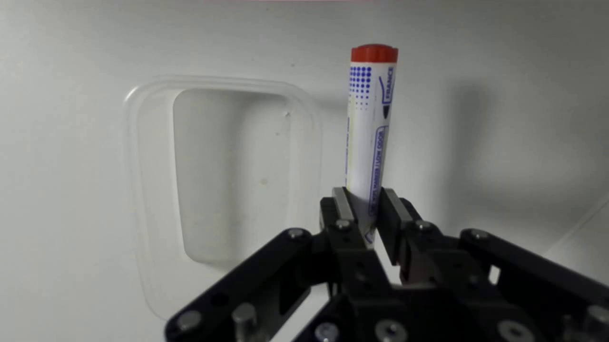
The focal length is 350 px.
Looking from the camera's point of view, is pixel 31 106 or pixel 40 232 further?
pixel 40 232

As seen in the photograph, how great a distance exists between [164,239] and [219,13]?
17.1cm

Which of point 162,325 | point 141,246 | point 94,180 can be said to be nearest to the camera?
point 94,180

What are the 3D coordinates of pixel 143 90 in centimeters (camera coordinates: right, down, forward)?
(-10.7, -5.4, 22.9)

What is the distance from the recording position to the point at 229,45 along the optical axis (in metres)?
0.226

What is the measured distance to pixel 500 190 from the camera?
30.0 cm

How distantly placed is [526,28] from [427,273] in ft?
0.753

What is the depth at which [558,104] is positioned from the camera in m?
0.277

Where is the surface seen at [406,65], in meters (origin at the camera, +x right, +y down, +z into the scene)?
(0.070, -0.076, 0.247)

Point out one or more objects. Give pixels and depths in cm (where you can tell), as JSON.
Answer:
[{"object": "marker", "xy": [372, 124], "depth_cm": 15.0}, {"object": "clear bowl", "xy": [304, 156]}]

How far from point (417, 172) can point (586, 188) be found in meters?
0.164

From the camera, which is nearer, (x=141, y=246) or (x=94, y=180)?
(x=94, y=180)

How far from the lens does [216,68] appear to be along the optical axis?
23.0cm

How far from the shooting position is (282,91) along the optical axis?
9.54 inches

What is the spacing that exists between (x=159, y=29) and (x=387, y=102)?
0.508 ft

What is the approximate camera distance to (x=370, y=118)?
0.490 ft

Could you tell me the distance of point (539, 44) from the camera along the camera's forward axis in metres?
0.256

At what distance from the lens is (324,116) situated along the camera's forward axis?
0.253m
